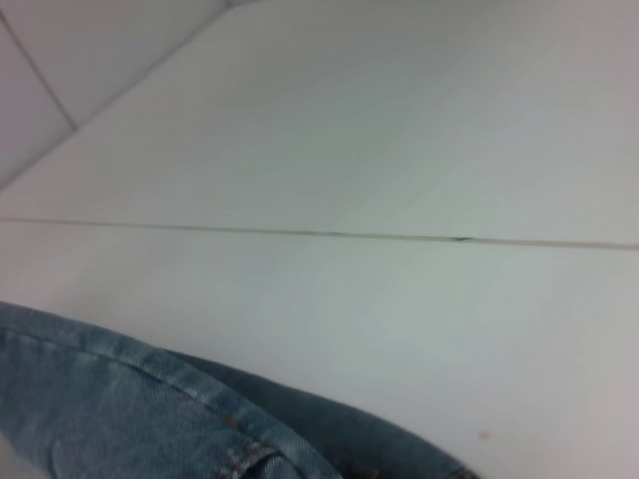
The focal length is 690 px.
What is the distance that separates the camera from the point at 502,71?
0.66 metres

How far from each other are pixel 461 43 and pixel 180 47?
1.895ft

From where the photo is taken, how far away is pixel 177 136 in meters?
0.87

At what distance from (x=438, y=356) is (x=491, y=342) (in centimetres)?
3.2

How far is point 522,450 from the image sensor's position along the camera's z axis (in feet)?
1.11

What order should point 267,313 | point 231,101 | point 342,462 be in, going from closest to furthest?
point 342,462
point 267,313
point 231,101

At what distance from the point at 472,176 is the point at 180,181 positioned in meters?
0.35

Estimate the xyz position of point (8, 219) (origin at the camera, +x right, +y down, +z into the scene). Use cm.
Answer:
(-37.8, -2.4, 86.6)

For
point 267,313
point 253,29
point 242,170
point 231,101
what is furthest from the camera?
point 253,29

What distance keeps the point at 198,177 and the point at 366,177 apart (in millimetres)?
220

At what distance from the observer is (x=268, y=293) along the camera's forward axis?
1.726ft

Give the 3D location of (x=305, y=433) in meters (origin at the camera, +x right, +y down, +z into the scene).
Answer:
(-0.007, 0.103, 0.371)

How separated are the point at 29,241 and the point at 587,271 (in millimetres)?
607

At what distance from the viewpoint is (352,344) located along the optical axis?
0.44 metres

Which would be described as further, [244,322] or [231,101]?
[231,101]

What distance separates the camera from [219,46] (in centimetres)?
111.0

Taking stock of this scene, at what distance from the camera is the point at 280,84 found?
871 mm

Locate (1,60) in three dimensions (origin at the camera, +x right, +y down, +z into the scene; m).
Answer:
(-0.423, -0.239, 0.953)

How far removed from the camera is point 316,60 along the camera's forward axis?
2.918ft

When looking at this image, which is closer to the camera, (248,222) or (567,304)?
(567,304)

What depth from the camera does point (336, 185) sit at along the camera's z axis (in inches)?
24.24

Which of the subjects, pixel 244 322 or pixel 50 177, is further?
pixel 50 177

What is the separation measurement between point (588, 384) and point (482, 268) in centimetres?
11.8
